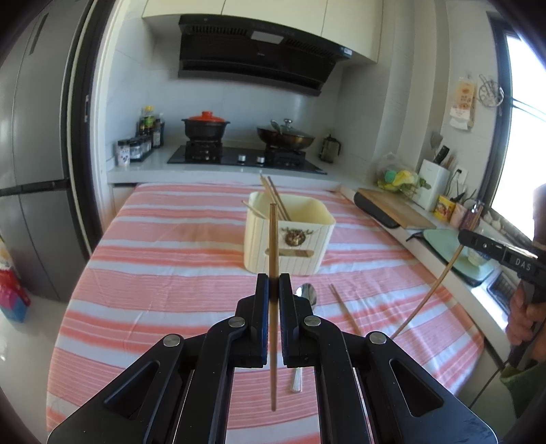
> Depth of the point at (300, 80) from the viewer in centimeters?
That's 105.3 centimeters.
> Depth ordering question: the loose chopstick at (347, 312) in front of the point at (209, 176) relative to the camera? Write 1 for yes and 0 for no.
1
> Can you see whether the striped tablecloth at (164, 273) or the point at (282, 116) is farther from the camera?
The point at (282, 116) is deeper.
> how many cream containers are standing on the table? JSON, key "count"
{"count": 1}
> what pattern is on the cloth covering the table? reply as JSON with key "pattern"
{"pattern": "stripes"}
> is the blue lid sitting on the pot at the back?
the lid is orange-red, not blue
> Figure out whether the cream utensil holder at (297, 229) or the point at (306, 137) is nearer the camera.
The cream utensil holder at (297, 229) is in front.
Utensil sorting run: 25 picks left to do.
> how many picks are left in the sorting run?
25 picks
